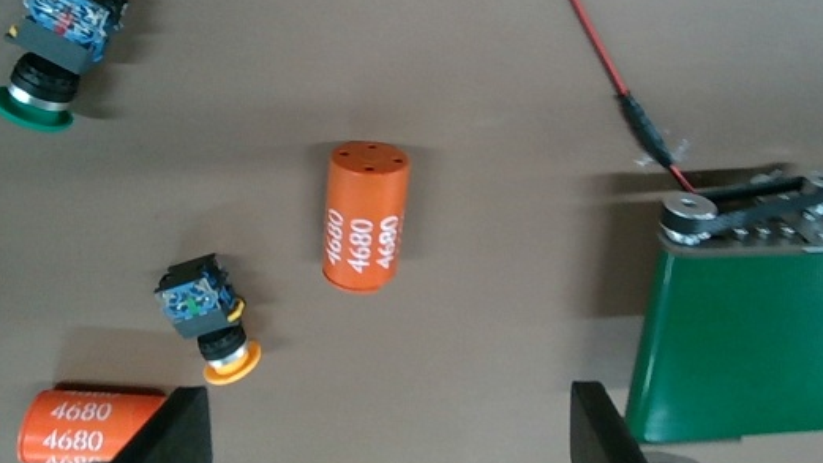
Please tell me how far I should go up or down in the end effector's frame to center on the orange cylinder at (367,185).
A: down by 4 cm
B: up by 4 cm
B: up by 4 cm
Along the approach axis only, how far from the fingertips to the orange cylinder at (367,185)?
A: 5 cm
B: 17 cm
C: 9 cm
B: 17 cm
